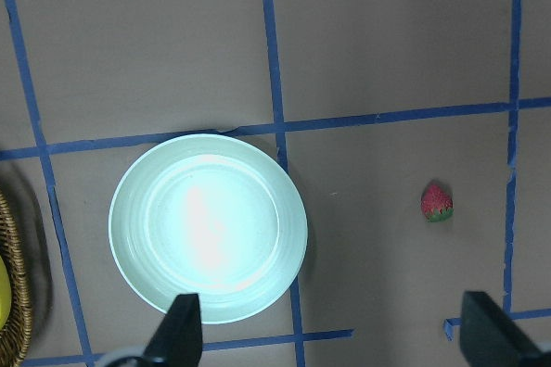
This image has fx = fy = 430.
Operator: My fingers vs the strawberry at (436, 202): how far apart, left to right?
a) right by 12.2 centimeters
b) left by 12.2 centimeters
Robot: a) right by 12.2 centimeters
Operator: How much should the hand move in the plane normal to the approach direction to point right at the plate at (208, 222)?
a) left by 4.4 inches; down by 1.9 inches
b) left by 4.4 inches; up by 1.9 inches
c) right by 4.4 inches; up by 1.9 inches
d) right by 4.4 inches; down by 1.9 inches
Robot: a) left by 4.4 inches; down by 1.9 inches
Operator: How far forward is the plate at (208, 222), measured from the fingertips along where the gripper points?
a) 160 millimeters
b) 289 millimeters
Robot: b) 289 millimeters
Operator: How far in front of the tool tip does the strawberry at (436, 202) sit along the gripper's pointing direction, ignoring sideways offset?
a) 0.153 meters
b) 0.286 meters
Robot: b) 0.286 meters
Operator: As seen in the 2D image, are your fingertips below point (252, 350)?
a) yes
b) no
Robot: b) no
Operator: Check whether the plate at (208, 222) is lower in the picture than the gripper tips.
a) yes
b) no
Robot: b) no
